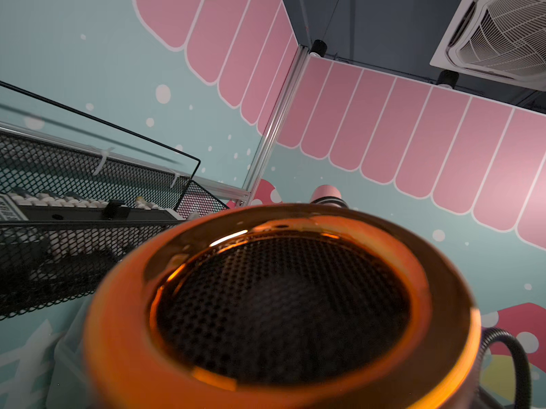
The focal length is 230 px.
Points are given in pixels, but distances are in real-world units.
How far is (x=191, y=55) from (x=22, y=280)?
0.413m

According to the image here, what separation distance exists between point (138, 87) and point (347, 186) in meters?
0.567

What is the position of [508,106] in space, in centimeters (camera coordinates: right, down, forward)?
(63.8, -24.8, 57.4)

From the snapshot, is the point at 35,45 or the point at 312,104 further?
the point at 312,104

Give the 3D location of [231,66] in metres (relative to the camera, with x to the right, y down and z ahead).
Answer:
(-0.097, -0.307, 0.538)

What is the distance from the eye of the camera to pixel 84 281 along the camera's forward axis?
225 millimetres

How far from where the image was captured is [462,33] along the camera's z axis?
1635 millimetres

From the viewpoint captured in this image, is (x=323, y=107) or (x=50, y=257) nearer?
(x=50, y=257)

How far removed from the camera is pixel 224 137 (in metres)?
0.611

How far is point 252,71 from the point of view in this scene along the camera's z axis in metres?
0.610

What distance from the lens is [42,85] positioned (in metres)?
0.285

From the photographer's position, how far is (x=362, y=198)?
26.89 inches

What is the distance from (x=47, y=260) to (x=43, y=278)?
0.014 meters

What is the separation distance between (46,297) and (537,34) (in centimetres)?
254.4

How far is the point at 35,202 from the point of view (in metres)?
0.242

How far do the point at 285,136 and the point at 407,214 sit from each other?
0.445m

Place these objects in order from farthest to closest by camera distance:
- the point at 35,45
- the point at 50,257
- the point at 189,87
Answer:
the point at 189,87 > the point at 35,45 > the point at 50,257

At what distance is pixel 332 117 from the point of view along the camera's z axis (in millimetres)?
728

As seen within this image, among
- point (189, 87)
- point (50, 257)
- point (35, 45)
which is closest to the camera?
point (50, 257)

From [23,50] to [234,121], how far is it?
1.330 feet

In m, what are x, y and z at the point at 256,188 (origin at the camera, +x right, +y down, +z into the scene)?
(-0.055, -0.052, 0.796)

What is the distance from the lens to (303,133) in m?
0.757

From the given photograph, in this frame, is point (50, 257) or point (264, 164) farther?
point (264, 164)
